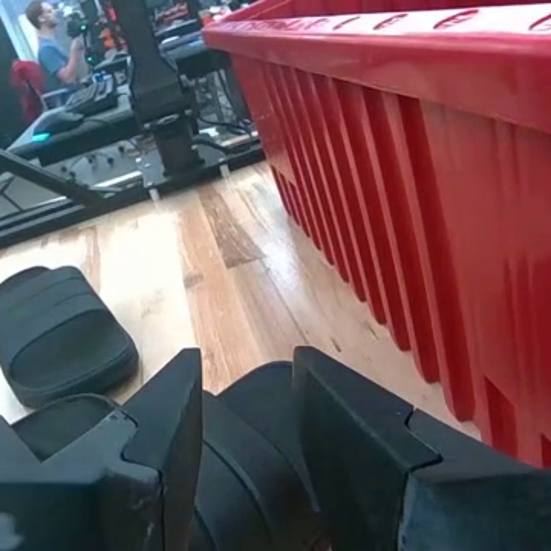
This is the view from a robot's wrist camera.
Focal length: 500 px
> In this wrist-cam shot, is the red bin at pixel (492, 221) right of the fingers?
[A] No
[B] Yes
[B]
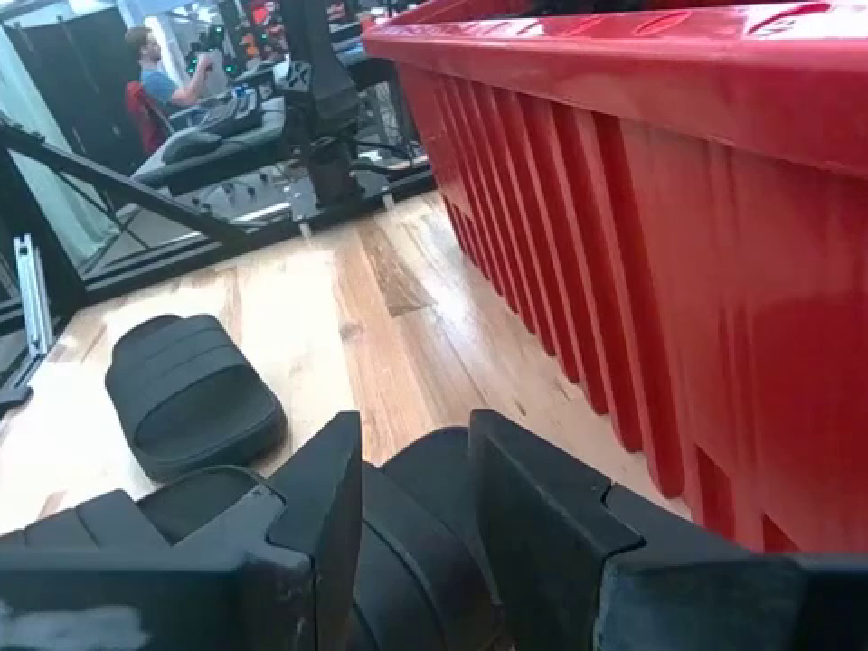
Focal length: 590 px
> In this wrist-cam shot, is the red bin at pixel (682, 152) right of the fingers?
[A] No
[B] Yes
[B]
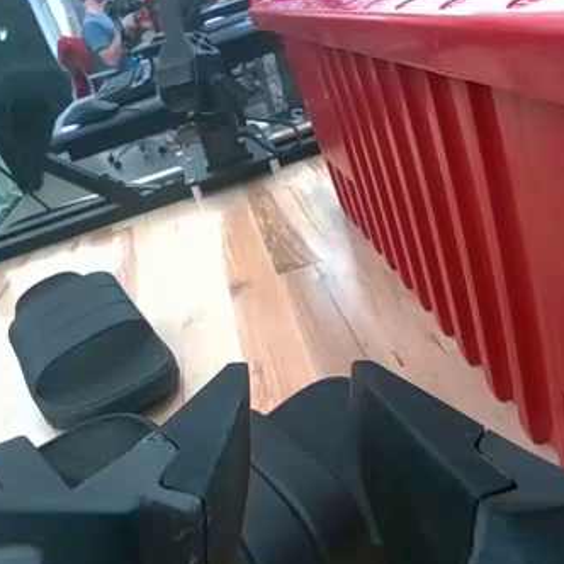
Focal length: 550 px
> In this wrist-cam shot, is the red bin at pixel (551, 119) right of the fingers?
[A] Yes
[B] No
[A]
